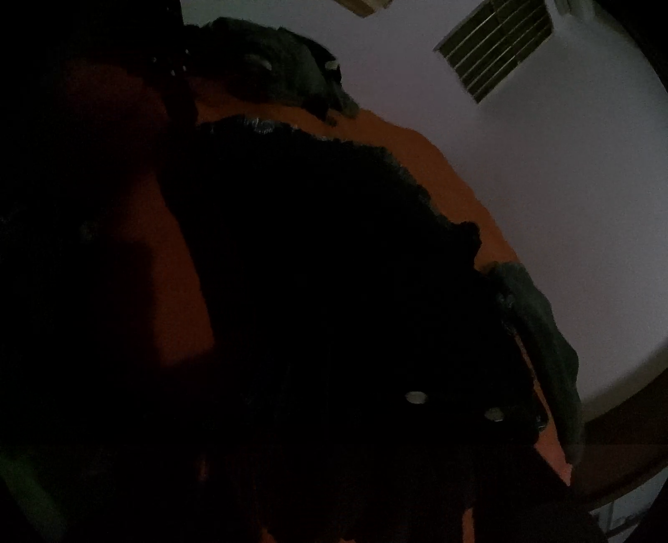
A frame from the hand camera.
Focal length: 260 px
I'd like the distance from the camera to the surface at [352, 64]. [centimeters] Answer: It's 76.4 cm away.
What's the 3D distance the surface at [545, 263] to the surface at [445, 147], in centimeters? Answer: roughly 84.3 cm
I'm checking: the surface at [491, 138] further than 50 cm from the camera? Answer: yes
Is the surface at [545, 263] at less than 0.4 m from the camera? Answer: no
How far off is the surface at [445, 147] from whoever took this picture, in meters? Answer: It's roughly 1.234 m from the lens.
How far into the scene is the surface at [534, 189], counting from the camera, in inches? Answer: I'd say 34.9 in.
